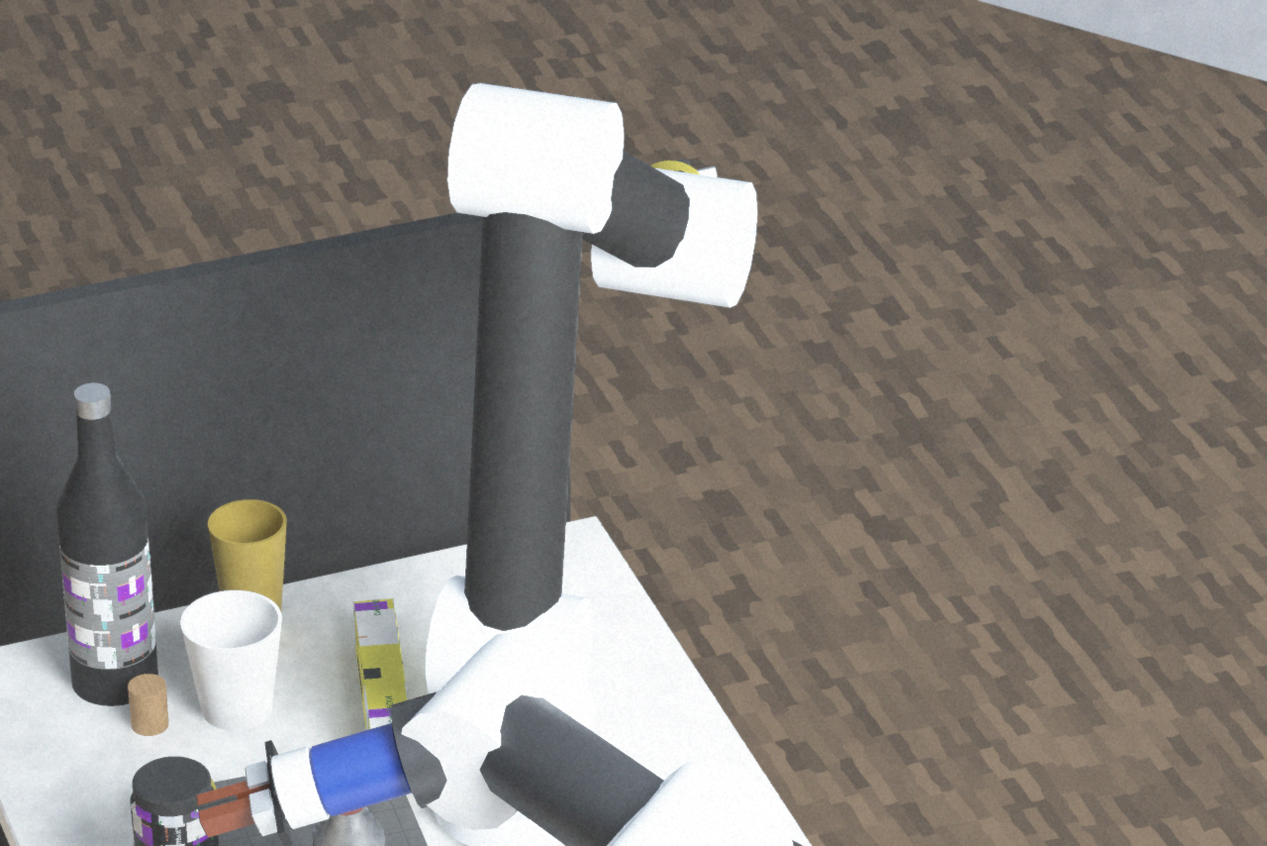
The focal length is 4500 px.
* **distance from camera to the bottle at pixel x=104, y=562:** 383 cm
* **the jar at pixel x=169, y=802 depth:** 358 cm
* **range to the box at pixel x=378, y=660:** 388 cm
